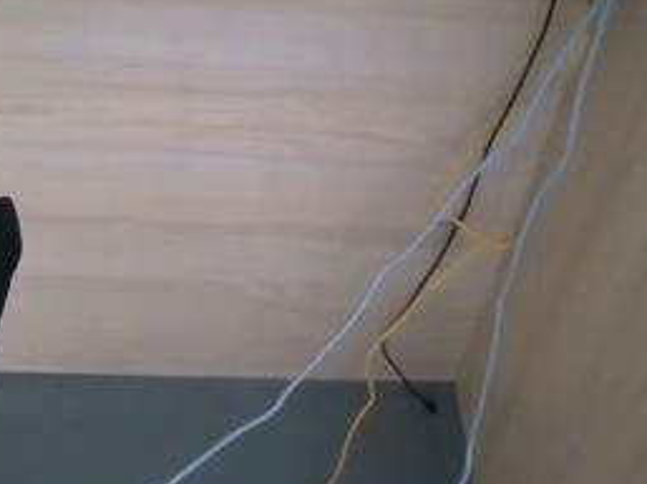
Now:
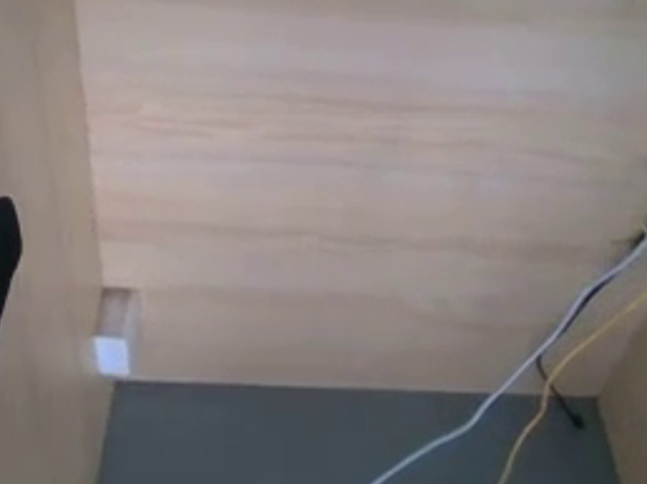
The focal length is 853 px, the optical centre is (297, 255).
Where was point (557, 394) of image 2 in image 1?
[404, 379]
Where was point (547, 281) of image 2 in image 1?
[378, 265]
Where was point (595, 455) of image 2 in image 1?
[445, 441]
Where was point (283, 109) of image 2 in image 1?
[72, 93]
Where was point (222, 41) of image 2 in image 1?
out of view
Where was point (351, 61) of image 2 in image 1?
[128, 44]
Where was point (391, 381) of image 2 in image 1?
[245, 369]
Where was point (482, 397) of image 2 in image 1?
[338, 384]
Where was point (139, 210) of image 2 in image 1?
out of view
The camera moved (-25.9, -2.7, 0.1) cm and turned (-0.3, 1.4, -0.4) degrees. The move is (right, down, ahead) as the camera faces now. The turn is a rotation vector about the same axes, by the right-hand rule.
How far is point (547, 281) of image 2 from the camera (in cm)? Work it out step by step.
In image 1: (378, 265)
Lens distortion: small
Corrected for the turn = (378, 265) rotated by (0.3, -1.4, 0.4) degrees = (357, 261)
Shift in x = 357 - 547 = -190 px
Pixels from centre = 357 - 297 = 60 px
Depth = (focal length · move right - pixels from centre · move ahead) / shift = (853 · (-25.9) - 60 · 0.1) / (-190) = (-22092.7 - 6) / (-190) = -22098.7 / (-190) = 116.3 cm
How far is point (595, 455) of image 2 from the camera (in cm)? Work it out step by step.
In image 1: (445, 441)
Lens distortion: small
Corrected for the turn = (445, 441) rotated by (0.3, -1.4, 0.4) degrees = (422, 437)
Shift in x = 422 - 595 = -173 px
Pixels from centre = 422 - 297 = 125 px
Depth = (focal length · move right - pixels from centre · move ahead) / shift = (853 · (-25.9) - 125 · 0.1) / (-173) = (-22092.7 - 12.5) / (-173) = -22105.2 / (-173) = 127.8 cm
